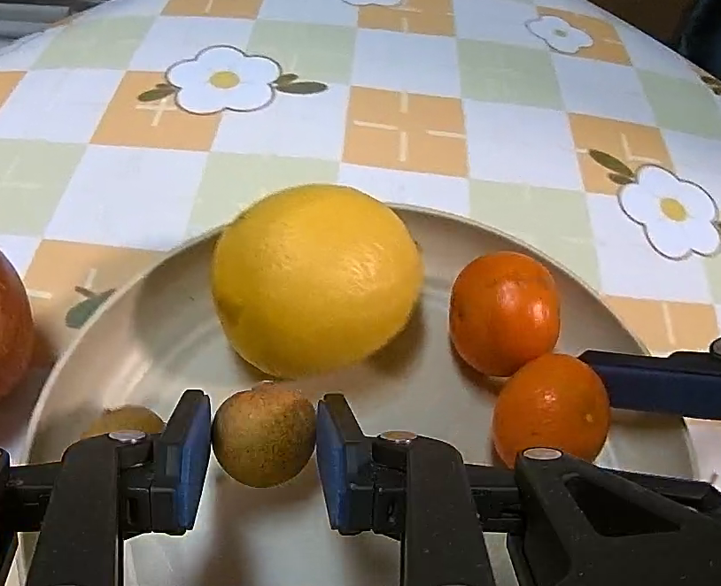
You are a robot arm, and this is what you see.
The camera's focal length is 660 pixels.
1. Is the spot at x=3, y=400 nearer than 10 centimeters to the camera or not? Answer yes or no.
no
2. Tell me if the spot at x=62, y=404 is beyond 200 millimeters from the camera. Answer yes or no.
no
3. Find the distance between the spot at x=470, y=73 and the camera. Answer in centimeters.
I'd say 32.3 centimeters.
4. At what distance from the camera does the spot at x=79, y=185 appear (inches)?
The spot at x=79, y=185 sits about 9.9 inches away.
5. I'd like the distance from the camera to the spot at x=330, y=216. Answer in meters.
It's about 0.181 meters away.
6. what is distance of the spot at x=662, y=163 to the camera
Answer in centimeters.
30.1 centimeters or so.
